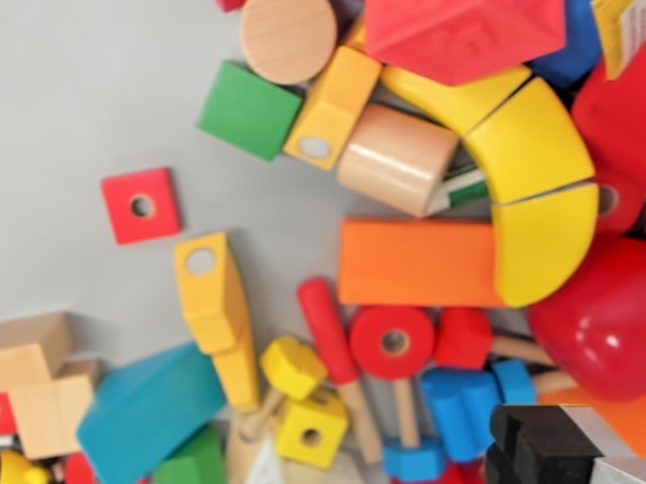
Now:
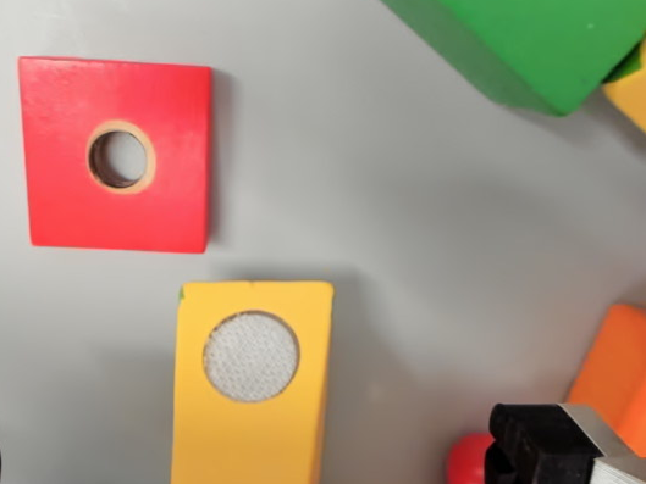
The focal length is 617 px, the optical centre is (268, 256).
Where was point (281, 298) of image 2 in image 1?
[207, 240]
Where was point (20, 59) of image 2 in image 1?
[100, 179]
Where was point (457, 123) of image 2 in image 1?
[260, 164]
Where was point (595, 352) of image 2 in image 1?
[340, 237]
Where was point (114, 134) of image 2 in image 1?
[138, 198]
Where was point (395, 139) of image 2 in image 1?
[240, 175]
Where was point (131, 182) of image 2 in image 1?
[147, 213]
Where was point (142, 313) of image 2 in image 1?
[163, 263]
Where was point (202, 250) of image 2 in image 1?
[178, 232]
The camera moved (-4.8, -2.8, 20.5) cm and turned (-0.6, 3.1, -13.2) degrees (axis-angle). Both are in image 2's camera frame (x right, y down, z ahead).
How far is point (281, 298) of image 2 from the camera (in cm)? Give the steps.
Match in image 1: (207, 240)
Lens distortion: small
Corrected for the turn = (207, 240) rotated by (0.6, -3.1, 13.2) degrees = (179, 216)
Shift in x = 179 - 281 = -102 px
Pixels from centre = 179 - 268 = -89 px
Depth = (focal length × move right - pixels from centre × move ahead) / shift = (617 × (-4.8) - (-89) × 20.5) / (-102) = (-2961.6 - (-1824.5)) / (-102) = -1137.1 / (-102) = 11.1 cm
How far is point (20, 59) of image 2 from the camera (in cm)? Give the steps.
Match in image 1: (100, 179)
Lens distortion: small
Corrected for the turn = (100, 179) rotated by (0.6, -3.1, 13.2) degrees = (87, 130)
Shift in y = 130 - 59 = 71 px
Pixels from centre = 130 - 256 = -126 px
Depth = (focal length × move down - pixels from centre × move ahead) / shift = (617 × (-2.8) - (-126) × 20.5) / 71 = (-1727.6 - (-2583)) / 71 = 855.4 / 71 = 12.0 cm
